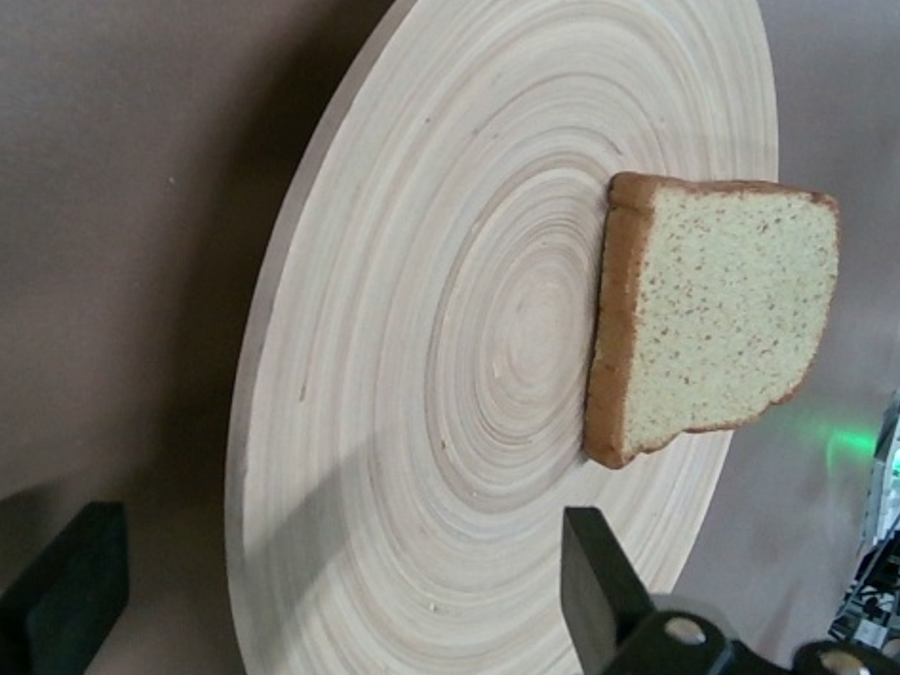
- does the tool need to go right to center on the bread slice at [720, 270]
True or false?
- True.
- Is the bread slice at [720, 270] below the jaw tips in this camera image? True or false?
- False.
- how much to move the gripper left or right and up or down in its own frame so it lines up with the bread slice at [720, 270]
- Right: 143 millimeters / up: 39 millimeters.
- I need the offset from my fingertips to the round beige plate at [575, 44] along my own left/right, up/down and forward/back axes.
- Right: 67 millimeters / up: 118 millimeters / forward: 78 millimeters.
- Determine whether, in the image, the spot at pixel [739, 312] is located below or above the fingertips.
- Above.
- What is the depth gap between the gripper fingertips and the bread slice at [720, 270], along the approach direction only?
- 139 millimeters.
